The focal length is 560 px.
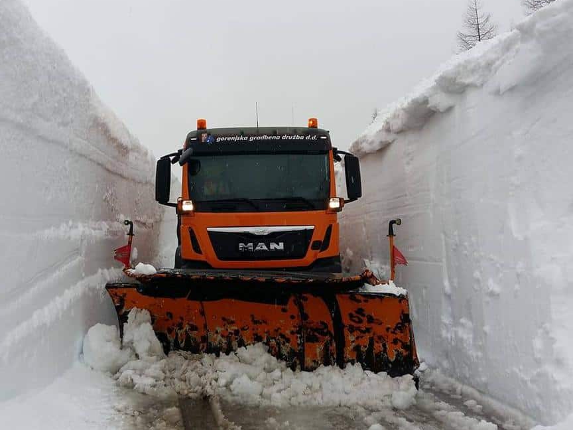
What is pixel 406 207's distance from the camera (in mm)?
7922

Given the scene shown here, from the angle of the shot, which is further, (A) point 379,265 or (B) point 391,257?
(A) point 379,265

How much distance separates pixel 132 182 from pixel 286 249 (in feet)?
14.1

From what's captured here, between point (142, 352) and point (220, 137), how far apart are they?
288 centimetres

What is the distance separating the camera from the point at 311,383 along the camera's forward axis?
4.84 m

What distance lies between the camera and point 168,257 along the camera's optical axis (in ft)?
49.5

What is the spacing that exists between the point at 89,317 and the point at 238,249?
5.88ft

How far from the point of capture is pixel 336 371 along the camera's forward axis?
16.5 ft

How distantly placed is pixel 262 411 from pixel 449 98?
12.6 ft

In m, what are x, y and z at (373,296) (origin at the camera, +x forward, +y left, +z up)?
(5.12, -0.79, -0.75)

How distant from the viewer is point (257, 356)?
528 centimetres

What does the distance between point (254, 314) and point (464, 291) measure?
6.89ft

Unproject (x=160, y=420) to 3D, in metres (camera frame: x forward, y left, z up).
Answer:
(4.09, 0.94, -1.53)

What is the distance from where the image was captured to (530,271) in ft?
14.0

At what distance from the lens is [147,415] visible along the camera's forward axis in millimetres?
4186

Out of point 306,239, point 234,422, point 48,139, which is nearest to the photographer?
point 234,422

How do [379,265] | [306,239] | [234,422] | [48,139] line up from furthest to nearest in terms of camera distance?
[379,265]
[306,239]
[48,139]
[234,422]

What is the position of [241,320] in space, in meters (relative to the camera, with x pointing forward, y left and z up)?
(5.54, 0.45, -1.05)

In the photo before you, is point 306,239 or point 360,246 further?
point 360,246

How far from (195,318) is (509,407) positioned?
300 centimetres

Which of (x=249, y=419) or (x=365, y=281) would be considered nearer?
(x=249, y=419)

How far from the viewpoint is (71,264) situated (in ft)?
17.9

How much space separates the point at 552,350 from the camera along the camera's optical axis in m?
3.82
